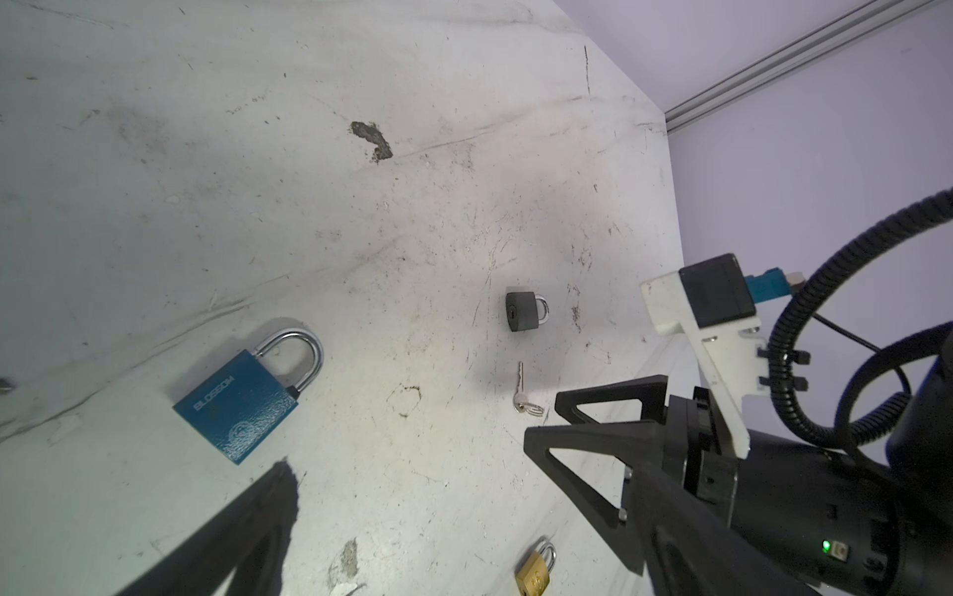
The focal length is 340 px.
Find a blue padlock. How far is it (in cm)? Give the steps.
Location: (239, 404)
Opposite edges: (232, 360), (287, 414)
Apparent span = √((287 − 232)² + (414 − 360)²) = 77 px
True span ≈ 3.6 cm
Depth = focal length × true span / apparent span = 340 × 3.6 / 77 = 15.9 cm
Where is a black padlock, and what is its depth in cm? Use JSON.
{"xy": [524, 319], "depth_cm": 29.2}
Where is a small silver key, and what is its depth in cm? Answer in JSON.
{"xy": [521, 400], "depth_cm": 29.1}
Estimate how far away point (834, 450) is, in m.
0.17
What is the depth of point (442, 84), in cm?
28.7
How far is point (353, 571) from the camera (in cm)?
18.9
